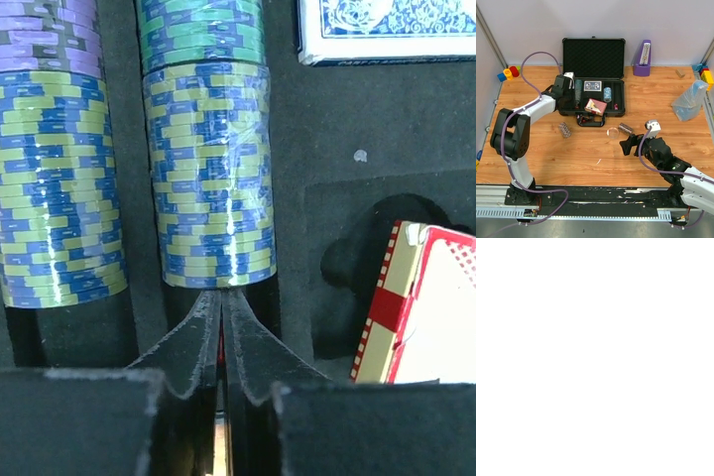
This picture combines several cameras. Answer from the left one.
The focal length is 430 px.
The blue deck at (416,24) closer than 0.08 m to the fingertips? nope
